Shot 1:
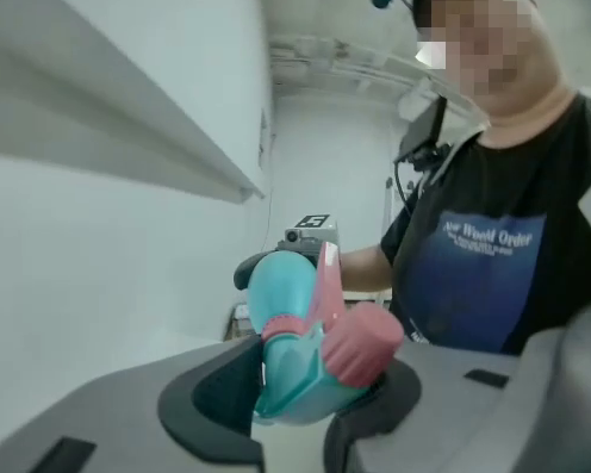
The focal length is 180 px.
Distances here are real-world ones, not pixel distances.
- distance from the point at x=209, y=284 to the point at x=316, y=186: 1.89 m.
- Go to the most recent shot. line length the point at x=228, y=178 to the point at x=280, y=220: 1.27 m.
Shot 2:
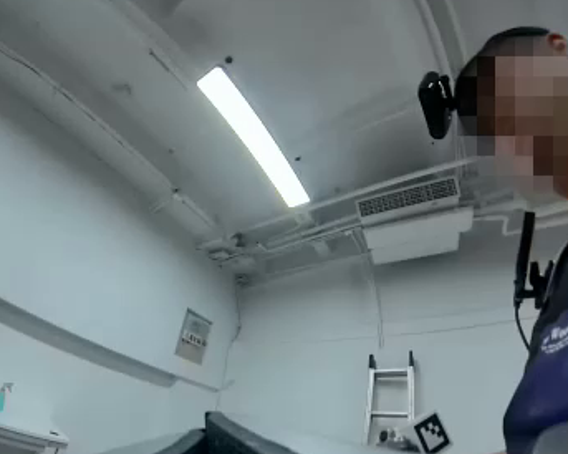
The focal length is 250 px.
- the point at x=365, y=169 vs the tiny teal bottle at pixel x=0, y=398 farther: The point at x=365, y=169.
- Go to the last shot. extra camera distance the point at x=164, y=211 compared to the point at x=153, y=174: 0.37 m.
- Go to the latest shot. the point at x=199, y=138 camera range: 2.31 m.
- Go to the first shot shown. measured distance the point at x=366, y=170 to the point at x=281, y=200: 1.30 m.
